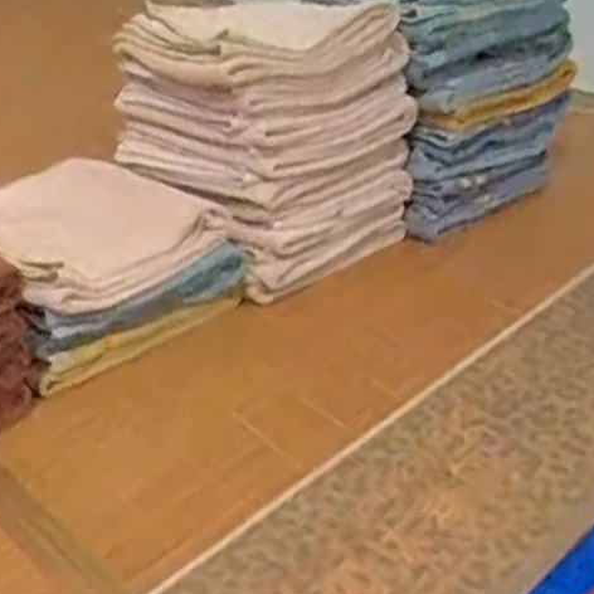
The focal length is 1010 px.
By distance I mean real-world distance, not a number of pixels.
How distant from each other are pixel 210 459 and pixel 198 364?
0.08 metres

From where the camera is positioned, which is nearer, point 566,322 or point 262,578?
point 262,578

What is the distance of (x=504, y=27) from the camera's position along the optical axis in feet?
2.60

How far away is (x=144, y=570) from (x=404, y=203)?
39.6 cm

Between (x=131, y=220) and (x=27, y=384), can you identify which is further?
(x=131, y=220)

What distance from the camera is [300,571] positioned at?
0.54 meters

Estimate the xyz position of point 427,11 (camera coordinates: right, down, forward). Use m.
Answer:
(0.098, -0.215, 0.757)

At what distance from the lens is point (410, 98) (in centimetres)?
79.4

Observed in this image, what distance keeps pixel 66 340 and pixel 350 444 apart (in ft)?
0.62

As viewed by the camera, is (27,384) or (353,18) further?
(353,18)

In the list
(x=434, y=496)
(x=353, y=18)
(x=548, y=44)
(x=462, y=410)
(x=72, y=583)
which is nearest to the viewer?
(x=72, y=583)

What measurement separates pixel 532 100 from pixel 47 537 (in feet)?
1.79

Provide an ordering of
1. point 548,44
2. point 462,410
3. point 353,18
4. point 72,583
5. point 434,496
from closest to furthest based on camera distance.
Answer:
point 72,583 < point 434,496 < point 462,410 < point 353,18 < point 548,44

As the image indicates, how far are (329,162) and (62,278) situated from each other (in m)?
0.24

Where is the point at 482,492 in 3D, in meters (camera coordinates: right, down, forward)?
(0.107, 0.113, 0.604)

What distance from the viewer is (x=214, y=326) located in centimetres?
70.4

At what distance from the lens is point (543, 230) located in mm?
1171

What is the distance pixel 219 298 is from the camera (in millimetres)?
720

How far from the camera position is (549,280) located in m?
1.22

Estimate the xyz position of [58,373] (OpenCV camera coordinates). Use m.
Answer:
(-0.152, 0.048, 0.635)

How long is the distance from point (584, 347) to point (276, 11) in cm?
34.8

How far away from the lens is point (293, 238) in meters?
0.74

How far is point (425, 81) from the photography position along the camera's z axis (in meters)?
0.79
